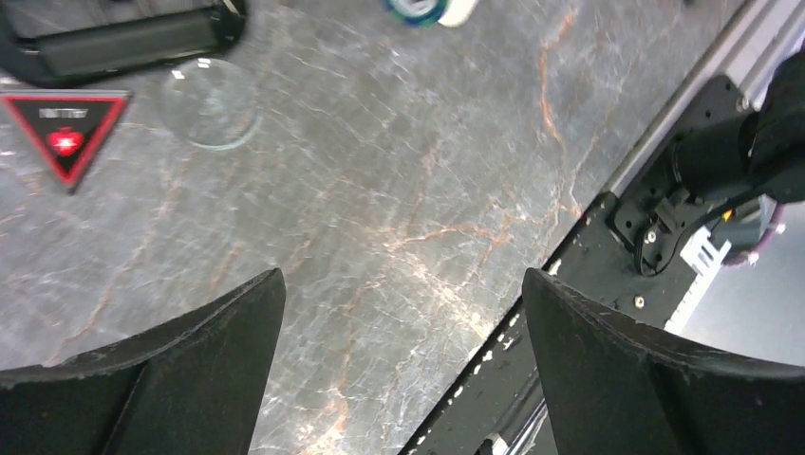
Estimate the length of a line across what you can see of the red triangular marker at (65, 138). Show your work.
True span ≈ 5.6 cm
Edge pixels: (65, 90), (65, 186)
Apparent span = 186 − 90 = 96 px
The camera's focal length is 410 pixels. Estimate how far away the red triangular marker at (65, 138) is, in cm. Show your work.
Distance from the camera = focal length × true span / apparent span = 410 × 5.6 / 96 = 23.9 cm
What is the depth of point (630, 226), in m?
0.336
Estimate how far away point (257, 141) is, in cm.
27.0
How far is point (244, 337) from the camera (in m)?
0.111
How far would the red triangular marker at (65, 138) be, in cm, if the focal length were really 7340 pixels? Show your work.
Distance from the camera = focal length × true span / apparent span = 7340 × 5.6 / 96 = 428.2 cm
